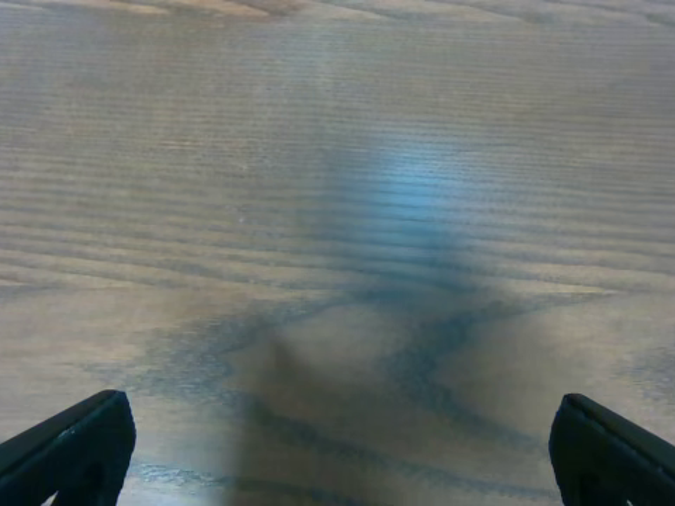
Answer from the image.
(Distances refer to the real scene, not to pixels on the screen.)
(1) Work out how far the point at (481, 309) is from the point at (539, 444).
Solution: 5.8 cm.
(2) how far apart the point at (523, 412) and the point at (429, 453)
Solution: 4.2 cm.
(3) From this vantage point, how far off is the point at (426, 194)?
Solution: 22.6 cm.
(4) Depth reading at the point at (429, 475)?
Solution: 17.3 cm.
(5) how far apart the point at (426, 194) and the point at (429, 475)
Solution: 12.6 cm.
